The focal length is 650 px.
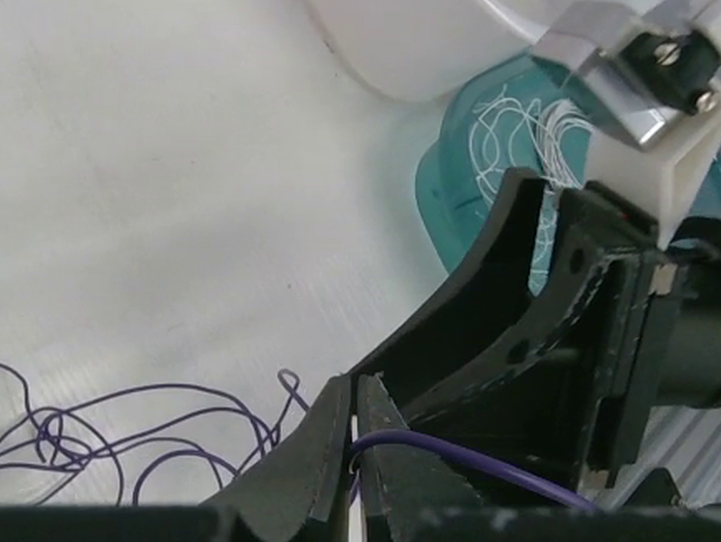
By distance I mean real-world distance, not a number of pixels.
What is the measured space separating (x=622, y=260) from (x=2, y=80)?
0.352 metres

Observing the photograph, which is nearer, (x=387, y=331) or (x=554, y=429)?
(x=554, y=429)

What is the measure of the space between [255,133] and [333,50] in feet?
0.367

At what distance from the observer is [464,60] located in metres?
0.466

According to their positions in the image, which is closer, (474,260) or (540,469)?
(540,469)

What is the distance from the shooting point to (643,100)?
0.192m

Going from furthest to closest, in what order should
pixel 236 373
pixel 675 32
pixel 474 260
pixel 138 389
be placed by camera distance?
pixel 236 373, pixel 138 389, pixel 474 260, pixel 675 32

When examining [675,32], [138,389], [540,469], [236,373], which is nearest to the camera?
[675,32]

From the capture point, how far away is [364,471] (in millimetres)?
93

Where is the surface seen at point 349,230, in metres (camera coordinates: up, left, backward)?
(0.029, 0.008, -0.482)

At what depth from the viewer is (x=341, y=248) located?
0.473 m

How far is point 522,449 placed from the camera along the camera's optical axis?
214 millimetres

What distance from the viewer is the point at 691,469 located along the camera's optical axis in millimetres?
652

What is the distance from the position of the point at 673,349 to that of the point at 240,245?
288 millimetres

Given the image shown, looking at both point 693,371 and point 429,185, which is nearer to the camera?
point 693,371

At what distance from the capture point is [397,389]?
0.849 ft

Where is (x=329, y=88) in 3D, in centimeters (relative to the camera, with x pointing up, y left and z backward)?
(13.8, 2.4, -50.7)

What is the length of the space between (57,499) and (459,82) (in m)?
0.388

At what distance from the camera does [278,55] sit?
1.602ft

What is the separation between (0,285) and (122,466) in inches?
4.58

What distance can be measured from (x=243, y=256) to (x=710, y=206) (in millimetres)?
501

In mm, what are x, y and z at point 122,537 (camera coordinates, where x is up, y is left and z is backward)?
(-14, 12, -32)

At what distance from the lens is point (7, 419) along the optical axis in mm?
327
